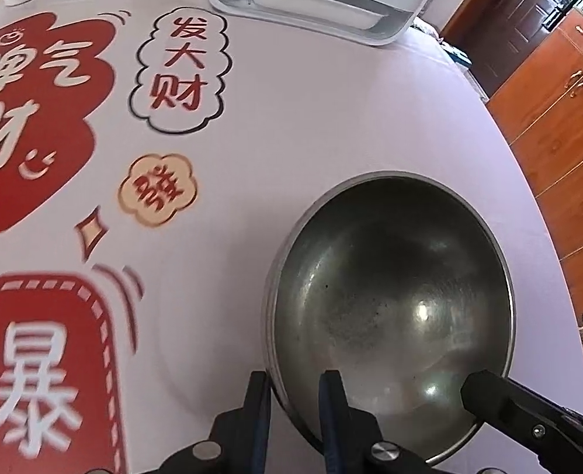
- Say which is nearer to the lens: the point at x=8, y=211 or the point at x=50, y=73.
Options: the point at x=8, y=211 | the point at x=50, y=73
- the point at x=8, y=211
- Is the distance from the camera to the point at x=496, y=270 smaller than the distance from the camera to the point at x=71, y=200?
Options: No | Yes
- Yes
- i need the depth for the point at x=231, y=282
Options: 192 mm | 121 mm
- 192 mm
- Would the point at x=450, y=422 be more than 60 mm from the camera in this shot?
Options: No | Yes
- Yes
